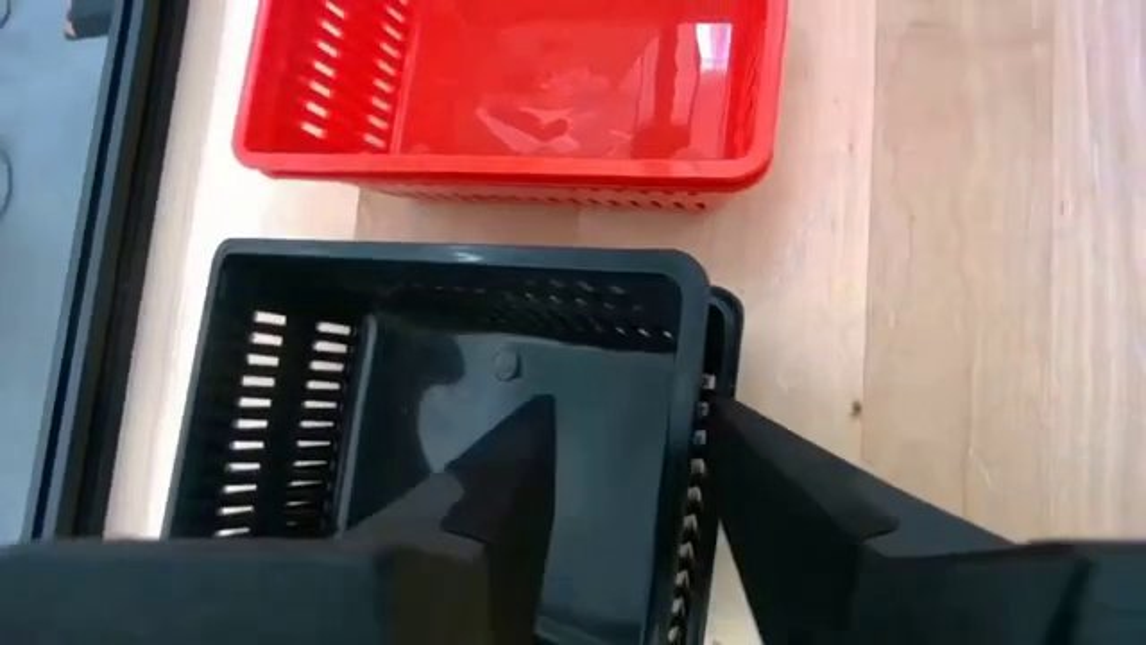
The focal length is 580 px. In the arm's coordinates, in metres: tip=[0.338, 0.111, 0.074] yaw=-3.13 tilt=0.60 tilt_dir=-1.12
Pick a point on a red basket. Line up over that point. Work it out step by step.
Red basket: pixel (559, 101)
Spot straight below the gripper: (681, 433)
Offset right in the image: about -0.037 m
Offset up in the image: about 0.115 m
Image right, in the arm's axes = (cos(yaw), sin(yaw)) = (cos(-3.13), sin(-3.13)) = (-1.000, -0.012)
Image up, in the arm's axes = (-sin(yaw), cos(yaw)) = (0.012, -1.000)
Move = offset right * image right + offset up * image up = -0.037 * (-1.000, -0.012) + 0.115 * (0.012, -1.000) = (0.038, -0.115) m
New position = tip + move = (0.338, 0.111) + (0.038, -0.115) = (0.376, -0.004) m
Distance to move = sqrt(0.038^2 + (-0.115)^2) = 0.121 m
Lined up already (within 0.02 m)? 0.121 >= 0.02, so no
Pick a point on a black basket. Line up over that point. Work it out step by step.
Black basket: pixel (380, 346)
Spot straight below the gripper: (681, 433)
Offset right in the image: about -0.097 m
Offset up in the image: about 0.029 m
Image right, in the arm's axes = (cos(yaw), sin(yaw)) = (cos(-3.13), sin(-3.13)) = (-1.000, -0.012)
Image up, in the arm's axes = (-sin(yaw), cos(yaw)) = (0.012, -1.000)
Move = offset right * image right + offset up * image up = -0.097 * (-1.000, -0.012) + 0.029 * (0.012, -1.000) = (0.097, -0.028) m
New position = tip + move = (0.338, 0.111) + (0.097, -0.028) = (0.435, 0.083) m
Distance to move = sqrt(0.097^2 + (-0.028)^2) = 0.101 m
Lined up already (within 0.02 m)? 0.101 >= 0.02, so no
